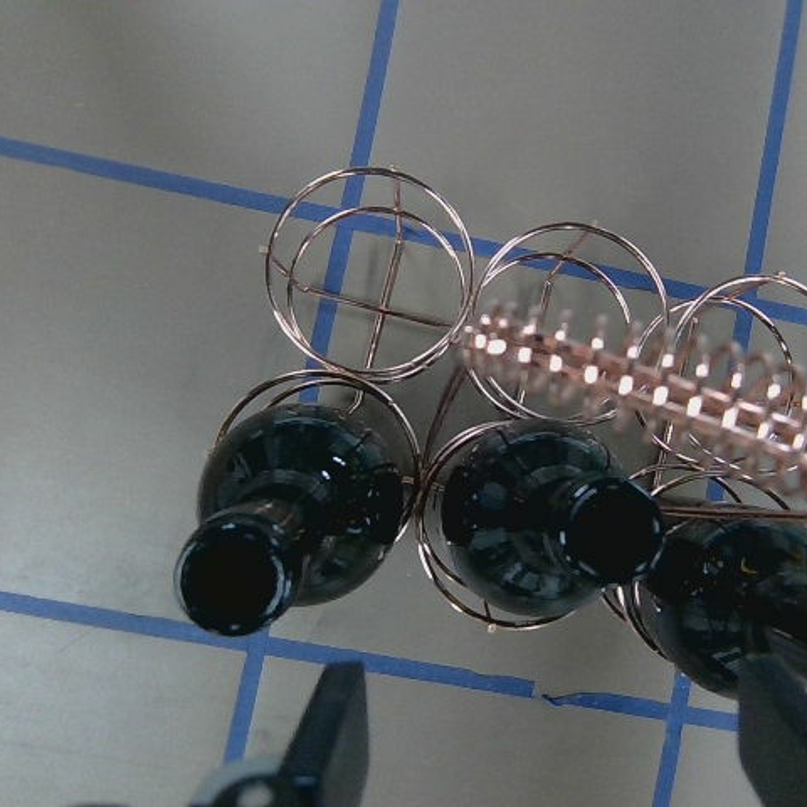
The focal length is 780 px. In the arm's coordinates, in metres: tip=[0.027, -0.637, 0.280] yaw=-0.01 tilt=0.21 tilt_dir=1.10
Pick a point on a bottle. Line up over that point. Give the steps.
Bottle: at (249, 553)
Going straight down, the gripper lands at: (496, 603)
Gap right in the picture ≈ -0.065 m
Gap up in the picture ≈ 0.026 m
Picture right, in the arm's axes = (cos(yaw), sin(yaw)) = (cos(-0.01), sin(-0.01)) = (1.000, -0.010)
Picture up, in the arm's axes = (-sin(yaw), cos(yaw)) = (0.010, 1.000)
Move = gap right · picture right + gap up · picture up = -0.065 · (1.000, -0.010) + 0.026 · (0.010, 1.000) = (-0.065, 0.027) m
Target = tip + move = (0.027, -0.637) + (-0.065, 0.027) = (-0.038, -0.610) m
Length of the move = √((-0.065)² + 0.027²) = 0.070 m
Lined up to begin with (within 0.02 m)? 0.070 ≥ 0.02, so no
